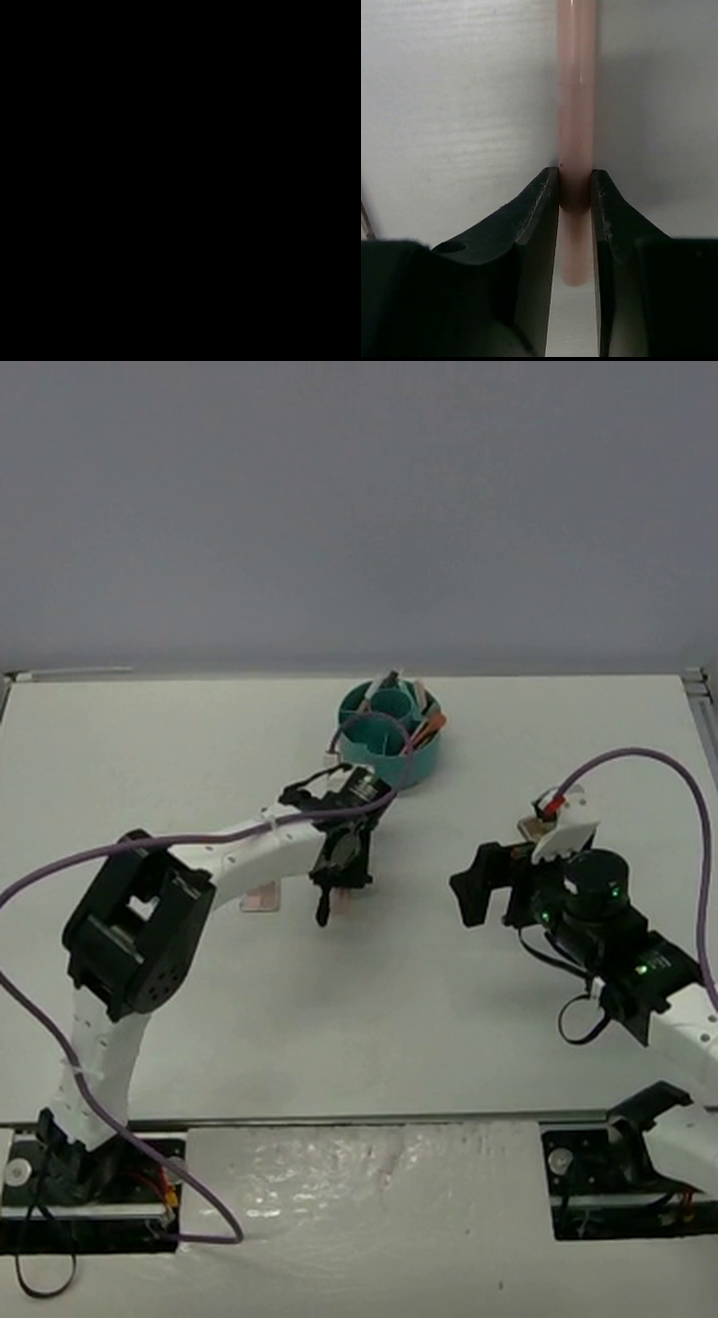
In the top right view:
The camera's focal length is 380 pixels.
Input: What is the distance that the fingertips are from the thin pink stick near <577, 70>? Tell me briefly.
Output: Measured from the fingertips, the thin pink stick near <577, 70> is 4.4 centimetres away.
